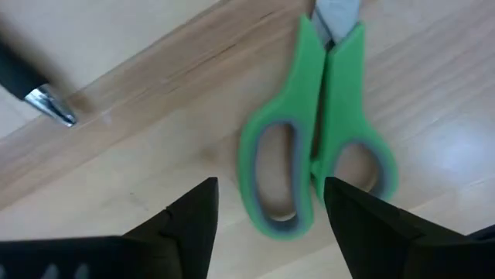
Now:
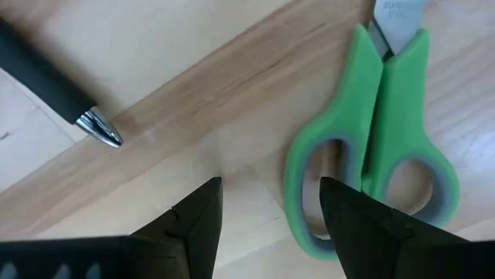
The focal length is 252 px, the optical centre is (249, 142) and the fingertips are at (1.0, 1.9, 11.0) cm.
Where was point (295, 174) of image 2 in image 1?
[248, 158]
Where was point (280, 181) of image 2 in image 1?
[234, 164]
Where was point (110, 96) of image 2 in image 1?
[64, 75]
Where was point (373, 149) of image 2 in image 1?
[320, 134]
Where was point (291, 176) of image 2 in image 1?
[244, 159]
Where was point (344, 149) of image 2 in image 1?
[294, 134]
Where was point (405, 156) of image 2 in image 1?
[349, 141]
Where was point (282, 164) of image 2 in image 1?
[235, 148]
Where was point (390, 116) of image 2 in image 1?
[334, 102]
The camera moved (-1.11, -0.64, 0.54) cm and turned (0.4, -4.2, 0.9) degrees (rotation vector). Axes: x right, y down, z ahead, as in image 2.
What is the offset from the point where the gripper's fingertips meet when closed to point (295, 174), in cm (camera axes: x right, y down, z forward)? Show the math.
Same point in image 1: (248, 158)
Lens distortion: small
Corrected for the turn = (248, 158) rotated by (-0.4, 4.2, -0.9) degrees = (267, 160)
Parallax in x = 267 - 295 = -28 px
Pixels from centre = 267 - 249 = 18 px
Depth = (focal length * move right - pixels from centre * move ahead) / parallax = (252 * (-1.11) - 18 * 0.54) / (-28) = (-279.72 - 9.72) / (-28) = -289.44 / (-28) = 10.3 cm
Right of the camera = (x - centre x) * depth / focal length = (295 - 249) * 10.3 / 252 = 1.9 cm
Down from the camera = (y - centre y) * depth / focal length = (174 - 142) * 10.3 / 252 = 1.3 cm
From the fingertips = (right, down, depth) - fingertips = (1.9, 1.3, 10.3) - (1.0, 1.9, 11.0) = (0.9, -0.6, -0.7) cm
Would the fingertips close on that exact spot? yes
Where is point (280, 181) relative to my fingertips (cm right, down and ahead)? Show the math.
Same point in image 1: (234, 164)
Lens distortion: small
Corrected for the turn = (234, 164) rotated by (-0.4, 4.2, -0.9) degrees = (253, 166)
Parallax in x = 253 - 280 = -27 px
Pixels from centre = 253 - 249 = 4 px
Depth = (focal length * move right - pixels from centre * move ahead) / parallax = (252 * (-1.11) - 4 * 0.54) / (-27) = (-279.72 - 2.16) / (-27) = -281.88 / (-27) = 10.4 cm
Right of the camera = (x - centre x) * depth / focal length = (280 - 249) * 10.4 / 252 = 1.3 cm
Down from the camera = (y - centre y) * depth / focal length = (181 - 142) * 10.4 / 252 = 1.6 cm
From the fingertips = (right, down, depth) - fingertips = (1.3, 1.6, 10.4) - (1.0, 1.9, 11.0) = (0.3, -0.3, -0.6) cm
Would the fingertips close on that exact spot? yes
